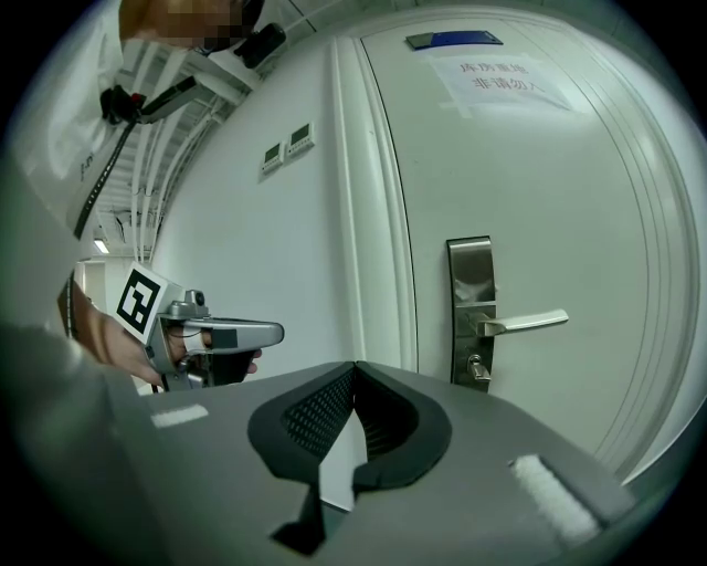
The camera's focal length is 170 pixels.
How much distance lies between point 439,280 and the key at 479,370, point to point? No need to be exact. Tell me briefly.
Approximately 17 centimeters.
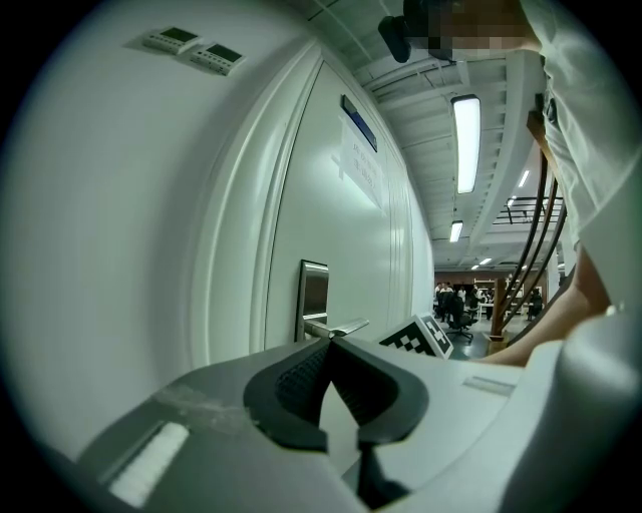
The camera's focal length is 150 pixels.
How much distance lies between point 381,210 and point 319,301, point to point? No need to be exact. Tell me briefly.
Approximately 48 centimeters.
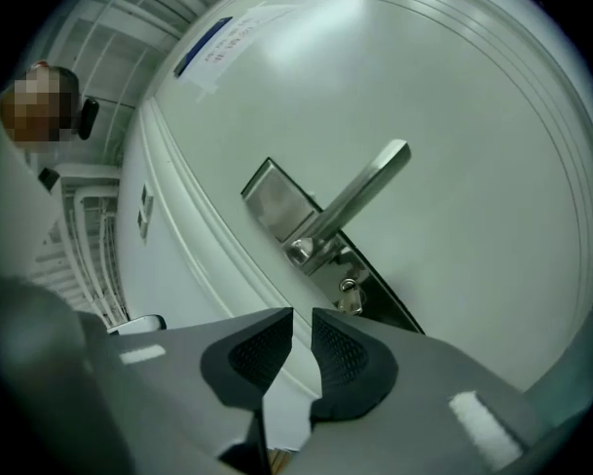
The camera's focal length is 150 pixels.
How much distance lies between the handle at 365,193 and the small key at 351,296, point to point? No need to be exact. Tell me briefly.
Approximately 11 centimeters.
